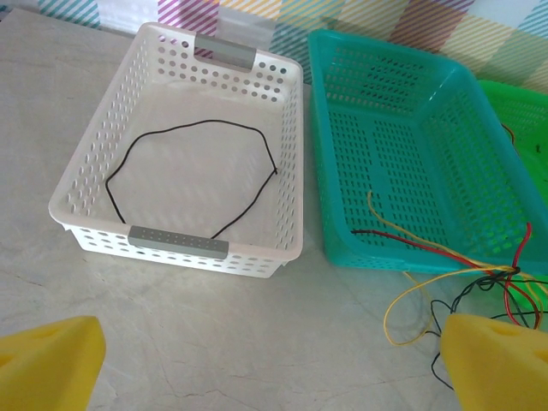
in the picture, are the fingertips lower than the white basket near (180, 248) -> Yes.
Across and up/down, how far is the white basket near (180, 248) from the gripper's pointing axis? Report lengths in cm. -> Left: 7.3 centimeters, down: 7.8 centimeters.
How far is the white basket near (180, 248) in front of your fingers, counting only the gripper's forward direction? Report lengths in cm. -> 16.3 centimeters.
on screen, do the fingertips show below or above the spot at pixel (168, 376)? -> Above.
